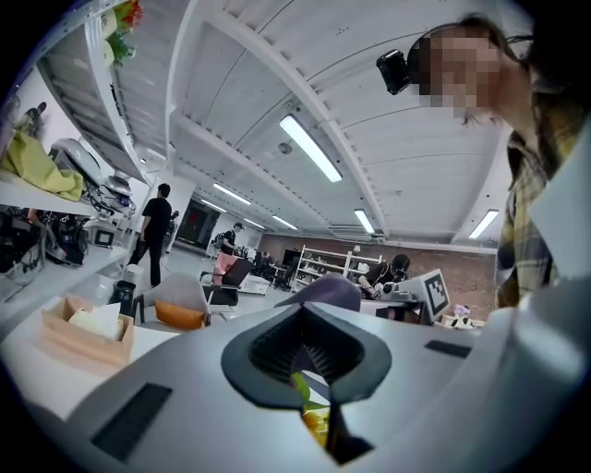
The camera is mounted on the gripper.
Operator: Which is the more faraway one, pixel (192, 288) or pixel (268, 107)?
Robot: pixel (268, 107)
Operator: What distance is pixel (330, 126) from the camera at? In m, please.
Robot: 1.35 meters
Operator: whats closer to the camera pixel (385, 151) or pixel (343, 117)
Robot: pixel (343, 117)
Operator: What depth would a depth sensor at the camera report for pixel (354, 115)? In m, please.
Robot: 1.30 meters
